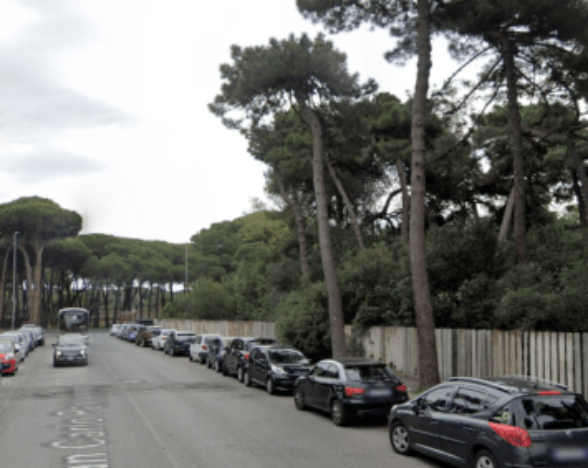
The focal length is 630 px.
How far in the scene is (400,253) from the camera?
24.7m

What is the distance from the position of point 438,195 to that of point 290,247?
11.6 meters

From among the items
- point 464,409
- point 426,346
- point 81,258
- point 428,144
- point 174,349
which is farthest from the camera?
point 81,258

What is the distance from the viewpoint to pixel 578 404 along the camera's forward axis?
830 cm

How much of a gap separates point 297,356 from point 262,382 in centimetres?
143

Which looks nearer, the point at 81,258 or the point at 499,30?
the point at 499,30

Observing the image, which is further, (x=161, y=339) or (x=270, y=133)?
(x=161, y=339)

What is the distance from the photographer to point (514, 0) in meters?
17.2

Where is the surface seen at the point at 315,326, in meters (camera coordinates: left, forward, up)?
(-0.81, 25.09, -3.73)

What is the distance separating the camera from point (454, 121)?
1030 inches

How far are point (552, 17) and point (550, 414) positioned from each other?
41.2 feet

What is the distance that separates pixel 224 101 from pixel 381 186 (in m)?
14.7

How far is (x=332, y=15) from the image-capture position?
19740 mm

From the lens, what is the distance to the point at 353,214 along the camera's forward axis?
3302cm

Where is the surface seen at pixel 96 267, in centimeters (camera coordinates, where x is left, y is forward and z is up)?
(2400, 7428, -403)

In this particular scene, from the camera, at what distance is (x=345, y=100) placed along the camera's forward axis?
23450mm

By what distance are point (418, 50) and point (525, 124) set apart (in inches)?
384

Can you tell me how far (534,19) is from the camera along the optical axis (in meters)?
17.7

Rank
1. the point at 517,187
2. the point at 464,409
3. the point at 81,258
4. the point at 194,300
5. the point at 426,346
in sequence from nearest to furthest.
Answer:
the point at 464,409 < the point at 426,346 < the point at 517,187 < the point at 194,300 < the point at 81,258

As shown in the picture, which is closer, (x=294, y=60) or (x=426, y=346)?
(x=426, y=346)

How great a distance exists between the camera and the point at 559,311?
15851mm

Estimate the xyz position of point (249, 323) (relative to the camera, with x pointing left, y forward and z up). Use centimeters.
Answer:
(274, 3753, -542)

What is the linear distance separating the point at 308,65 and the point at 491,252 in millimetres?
8846
